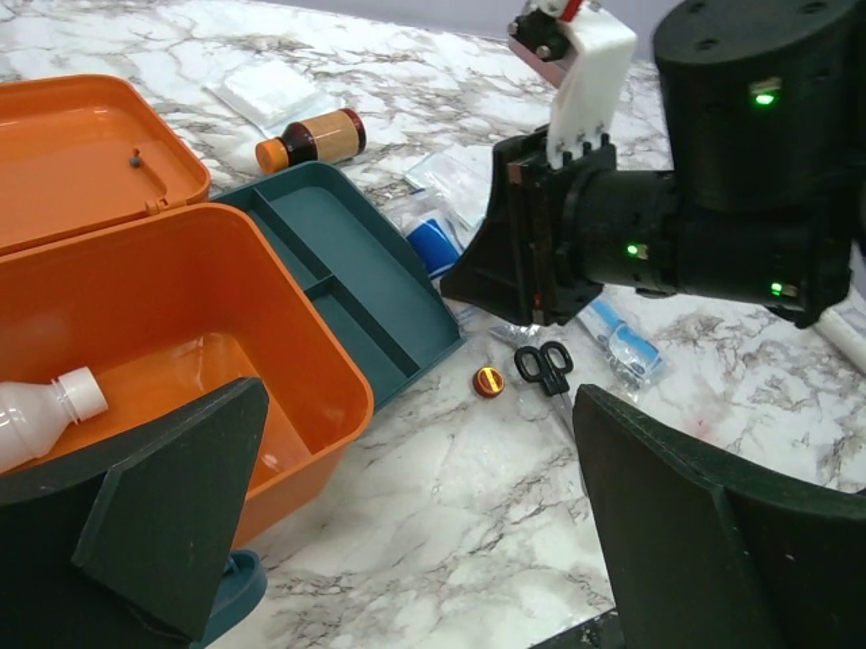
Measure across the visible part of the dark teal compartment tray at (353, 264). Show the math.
Actual size ≈ 21.4 cm
Edge pixels: (274, 174), (426, 369)
Apparent size = √((426 − 274)² + (369 − 174)²) = 247 px
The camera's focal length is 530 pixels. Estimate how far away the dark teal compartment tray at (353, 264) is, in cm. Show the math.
Depth = focal length × actual size / apparent size = 530 × 21.4 / 247 = 45.9 cm
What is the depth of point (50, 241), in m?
0.262
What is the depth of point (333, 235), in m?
0.468
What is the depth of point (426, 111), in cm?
61.5
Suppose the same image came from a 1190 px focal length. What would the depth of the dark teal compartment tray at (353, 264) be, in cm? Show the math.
Depth = focal length × actual size / apparent size = 1190 × 21.4 / 247 = 103.1 cm
